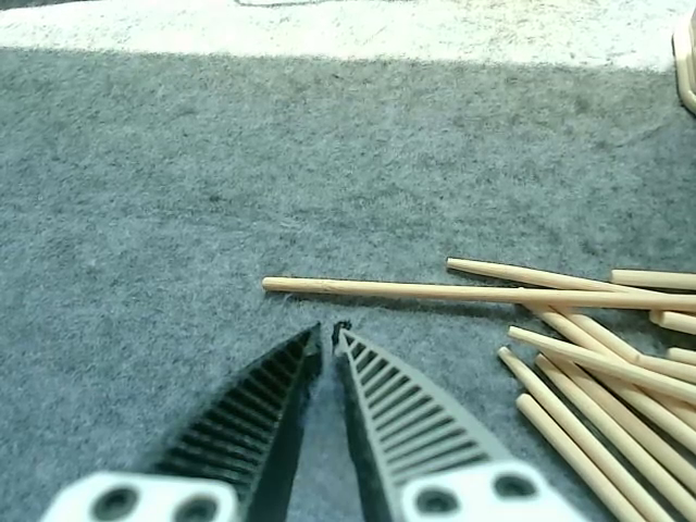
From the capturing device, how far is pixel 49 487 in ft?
0.59

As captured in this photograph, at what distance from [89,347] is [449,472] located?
177mm

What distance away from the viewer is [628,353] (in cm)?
16.5

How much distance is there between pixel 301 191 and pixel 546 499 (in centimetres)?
17.4

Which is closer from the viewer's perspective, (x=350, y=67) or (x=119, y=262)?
(x=119, y=262)

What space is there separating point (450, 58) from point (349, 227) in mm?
112

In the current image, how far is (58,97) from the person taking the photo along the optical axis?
28.8 centimetres

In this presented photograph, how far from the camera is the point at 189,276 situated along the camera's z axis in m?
0.21

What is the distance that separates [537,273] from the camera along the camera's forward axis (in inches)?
7.21

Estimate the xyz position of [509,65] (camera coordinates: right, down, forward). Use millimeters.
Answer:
(81, -97, 245)

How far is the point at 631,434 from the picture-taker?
0.16m

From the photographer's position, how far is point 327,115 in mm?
247

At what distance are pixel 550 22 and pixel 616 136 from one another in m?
0.08

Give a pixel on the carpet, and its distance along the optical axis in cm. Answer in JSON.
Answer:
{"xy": [162, 196], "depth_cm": 23.9}

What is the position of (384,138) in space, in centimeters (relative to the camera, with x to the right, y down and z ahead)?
(1.8, -5.8, 23.4)

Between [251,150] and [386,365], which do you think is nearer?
[386,365]

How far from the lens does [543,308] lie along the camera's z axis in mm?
178

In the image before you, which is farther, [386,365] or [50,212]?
[50,212]
